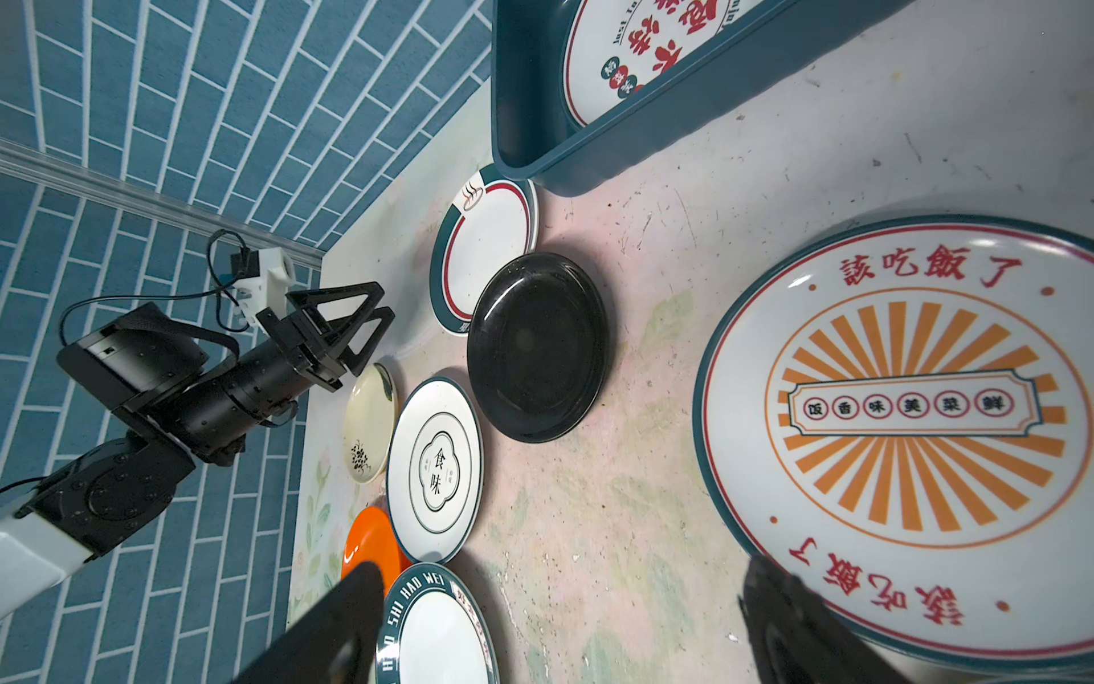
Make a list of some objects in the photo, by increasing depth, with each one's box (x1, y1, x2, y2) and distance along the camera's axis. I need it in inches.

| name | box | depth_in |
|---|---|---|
| white sunburst plate | [693, 217, 1094, 671] | 7.4 |
| white plate | [562, 0, 760, 126] | 12.9 |
| dark teal plastic bin | [491, 0, 910, 197] | 13.4 |
| black round plate | [467, 253, 608, 442] | 13.8 |
| white plate | [375, 563, 498, 684] | 14.9 |
| white plate | [387, 377, 484, 563] | 16.9 |
| white plate | [430, 164, 538, 335] | 17.0 |
| orange plate | [342, 507, 411, 596] | 18.9 |
| white plate | [343, 364, 398, 483] | 21.8 |

